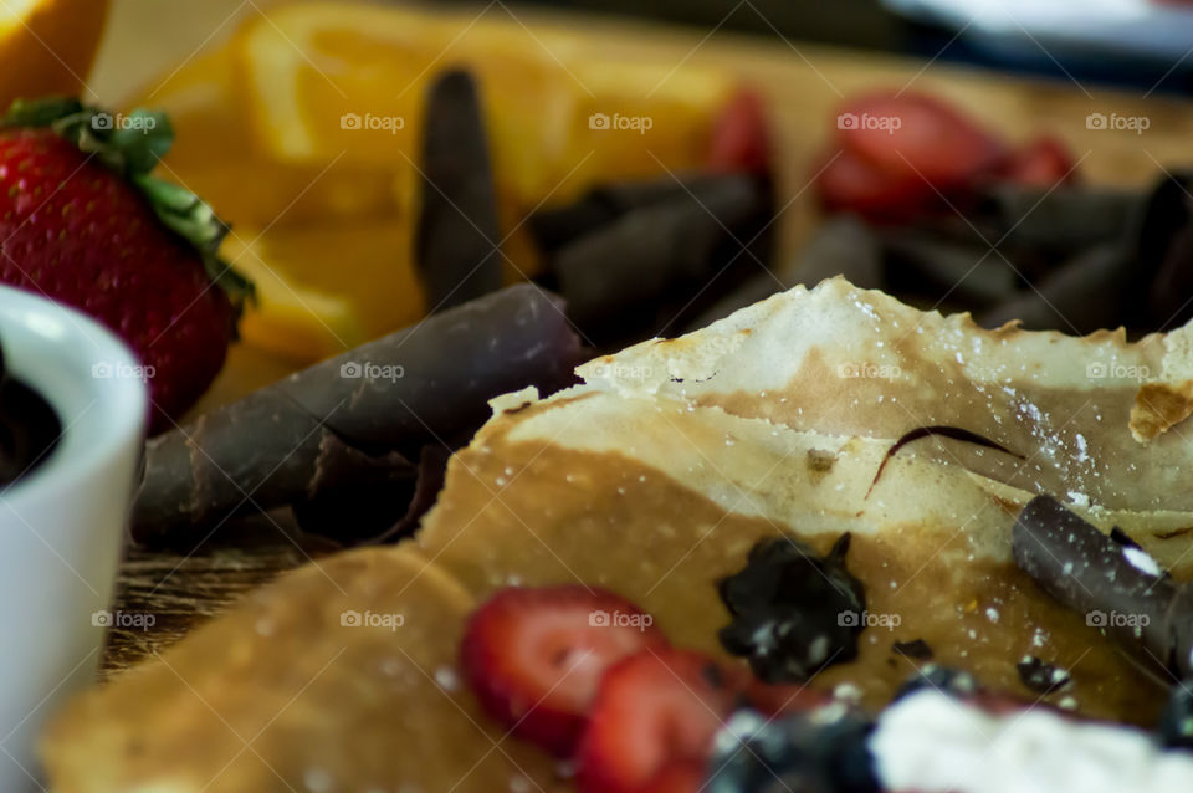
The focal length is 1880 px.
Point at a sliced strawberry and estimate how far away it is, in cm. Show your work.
Location: (549, 655)
Opposite edges: (477, 695), (639, 610)
Apparent span = √((639 − 477)² + (695 − 610)²) = 183 px
Actual span ≈ 2.4 cm
Depth = focal length × actual span / apparent span = 1880 × 2.4 / 183 = 24.7 cm
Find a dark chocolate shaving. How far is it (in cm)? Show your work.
Location: (352, 417)
Opposite edges: (136, 513), (564, 323)
Apparent span = √((564 − 136)² + (513 − 323)²) = 468 px
Actual span ≈ 7.8 cm
Depth = focal length × actual span / apparent span = 1880 × 7.8 / 468 = 31.3 cm
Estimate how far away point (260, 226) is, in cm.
44.6
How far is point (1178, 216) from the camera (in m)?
0.417
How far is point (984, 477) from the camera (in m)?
0.275
